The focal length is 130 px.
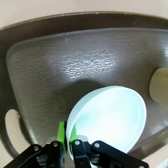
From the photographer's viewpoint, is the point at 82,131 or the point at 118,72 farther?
the point at 118,72

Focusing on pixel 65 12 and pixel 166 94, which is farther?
pixel 166 94

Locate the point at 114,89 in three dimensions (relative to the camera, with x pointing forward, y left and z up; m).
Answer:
(0.126, -0.031, -0.005)

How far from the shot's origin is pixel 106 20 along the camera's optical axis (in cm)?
15.3

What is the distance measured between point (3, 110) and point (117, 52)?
175 mm

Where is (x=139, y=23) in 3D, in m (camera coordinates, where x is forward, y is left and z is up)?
(0.174, -0.089, 0.097)

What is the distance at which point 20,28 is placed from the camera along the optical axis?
12.3 cm

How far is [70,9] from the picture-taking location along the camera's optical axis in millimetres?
152

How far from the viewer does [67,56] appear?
161 mm

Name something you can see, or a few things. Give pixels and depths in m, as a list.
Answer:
- pale blue bowl [108, 119]: 0.162 m

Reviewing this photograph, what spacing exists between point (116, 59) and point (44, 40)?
4.11 inches

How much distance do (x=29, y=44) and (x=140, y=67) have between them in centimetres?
17.5

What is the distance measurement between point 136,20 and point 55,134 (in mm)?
214

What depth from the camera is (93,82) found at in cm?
18.0

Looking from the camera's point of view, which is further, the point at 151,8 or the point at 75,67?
the point at 151,8

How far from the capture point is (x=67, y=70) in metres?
0.165

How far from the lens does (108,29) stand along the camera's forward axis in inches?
6.76

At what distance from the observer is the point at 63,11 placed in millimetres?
150
